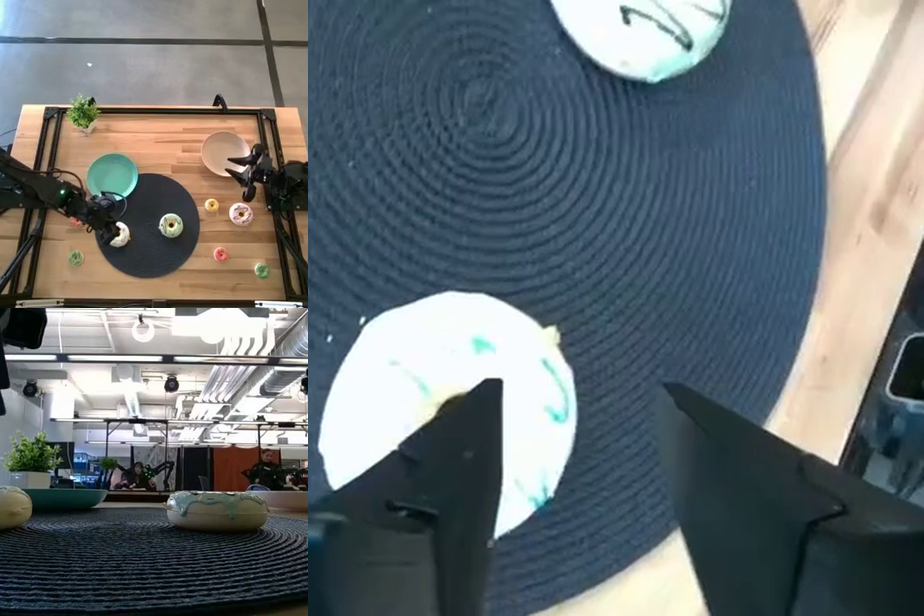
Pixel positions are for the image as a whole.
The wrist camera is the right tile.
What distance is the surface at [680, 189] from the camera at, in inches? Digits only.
10.5
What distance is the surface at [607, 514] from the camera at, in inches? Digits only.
9.4
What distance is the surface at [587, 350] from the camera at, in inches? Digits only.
9.2
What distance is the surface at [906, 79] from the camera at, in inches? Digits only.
14.8
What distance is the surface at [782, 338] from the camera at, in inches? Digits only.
11.9
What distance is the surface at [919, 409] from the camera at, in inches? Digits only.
12.0
